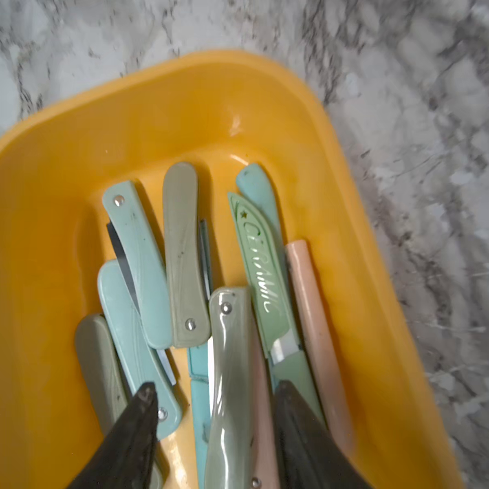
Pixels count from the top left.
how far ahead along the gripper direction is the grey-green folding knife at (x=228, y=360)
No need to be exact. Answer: 0.04 meters
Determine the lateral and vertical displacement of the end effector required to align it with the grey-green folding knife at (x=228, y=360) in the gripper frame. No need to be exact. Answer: right 0.01 meters; down 0.02 meters
